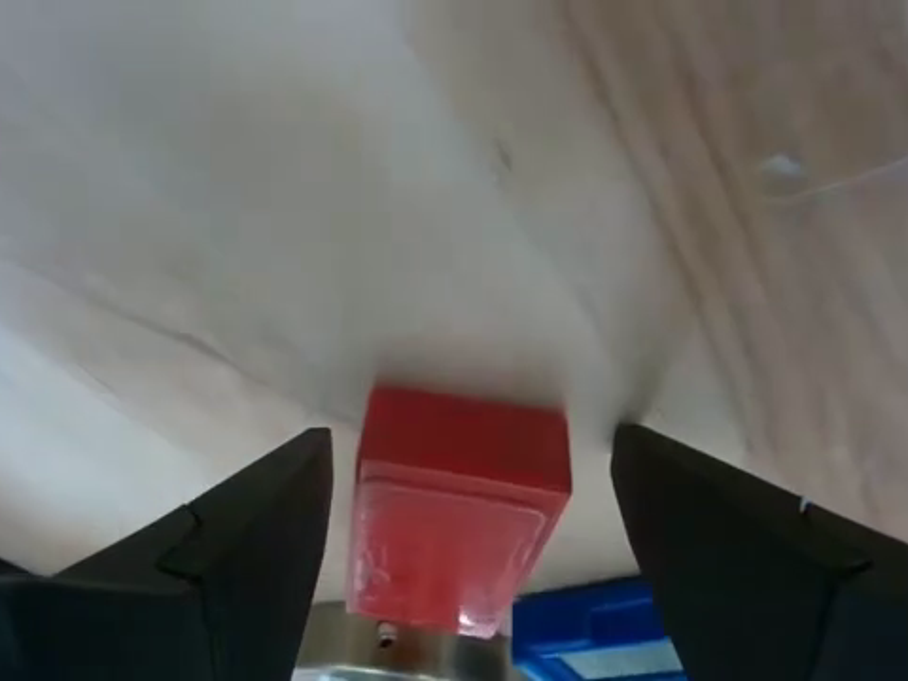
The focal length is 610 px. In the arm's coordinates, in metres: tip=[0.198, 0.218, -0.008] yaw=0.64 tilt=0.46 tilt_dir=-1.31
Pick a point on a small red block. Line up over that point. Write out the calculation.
Small red block: pixel (460, 496)
Going straight down, the gripper lands at: (482, 454)
Offset right in the picture ≈ -0.003 m
Offset up in the picture ≈ -0.001 m
Picture right, in the arm's axes = (cos(yaw), sin(yaw)) = (cos(0.64), sin(0.64)) = (0.802, 0.597)
Picture up, in the arm's axes = (-sin(yaw), cos(yaw)) = (-0.597, 0.802)
Move = offset right * picture right + offset up * picture up = -0.003 * (0.802, 0.597) + (-0.001) * (-0.597, 0.802) = (-0.002, -0.003) m
Goal = tip + move = (0.198, 0.218) + (-0.002, -0.003) = (0.196, 0.215) m
Distance to move = sqrt((-0.002)^2 + (-0.003)^2) = 0.004 m
Already lined up (within 0.02 m)? 0.004 < 0.02, so yes
